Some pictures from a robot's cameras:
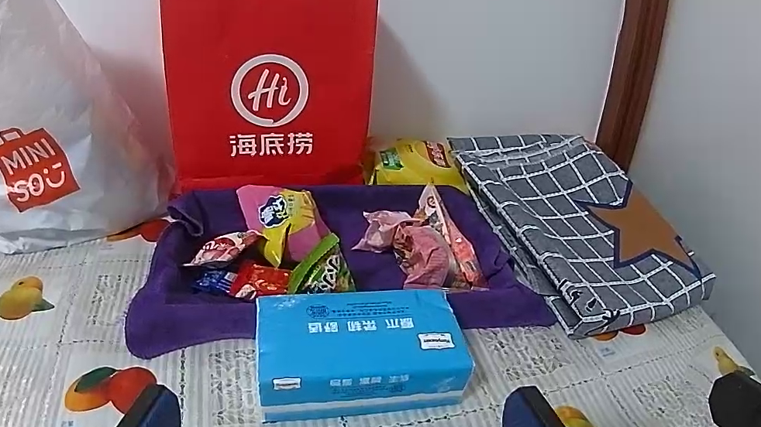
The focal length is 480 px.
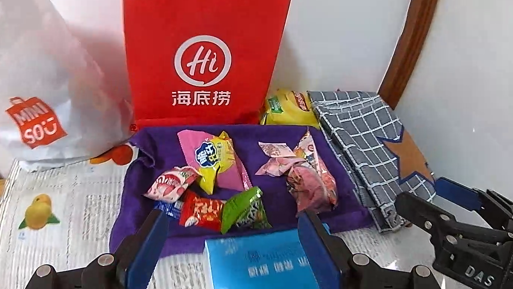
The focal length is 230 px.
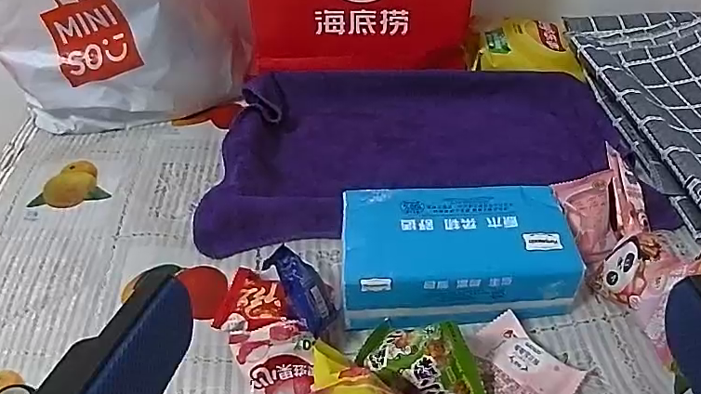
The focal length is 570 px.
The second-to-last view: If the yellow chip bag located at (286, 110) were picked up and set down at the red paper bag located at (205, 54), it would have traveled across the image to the left.
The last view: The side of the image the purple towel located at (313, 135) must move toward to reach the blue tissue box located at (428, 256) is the right.
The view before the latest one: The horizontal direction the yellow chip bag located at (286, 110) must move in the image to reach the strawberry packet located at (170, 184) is left.
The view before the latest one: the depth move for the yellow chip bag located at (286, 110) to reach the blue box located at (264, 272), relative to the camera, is closer
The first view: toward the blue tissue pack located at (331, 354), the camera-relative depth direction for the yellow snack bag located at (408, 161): closer
